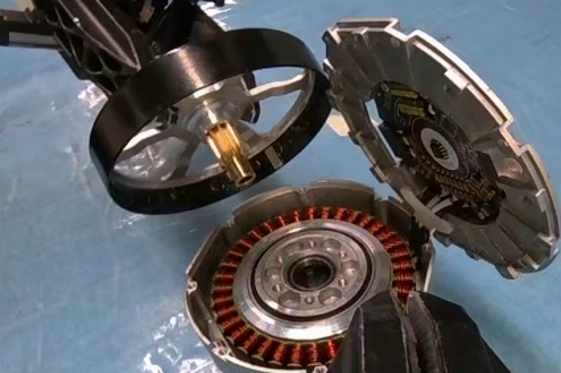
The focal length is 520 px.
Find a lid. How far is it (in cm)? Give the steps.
Position in the image: (440, 143)
Edges: (332, 28), (553, 256)
Apparent size = √((553 - 332)² + (256 - 28)²) = 318 px
Real size ≈ 8.7 cm
Depth = focal length × real size / apparent size = 520 × 8.7 / 318 = 14.2 cm
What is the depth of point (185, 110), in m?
0.17
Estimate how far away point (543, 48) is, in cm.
35.1
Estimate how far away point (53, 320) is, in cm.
22.3
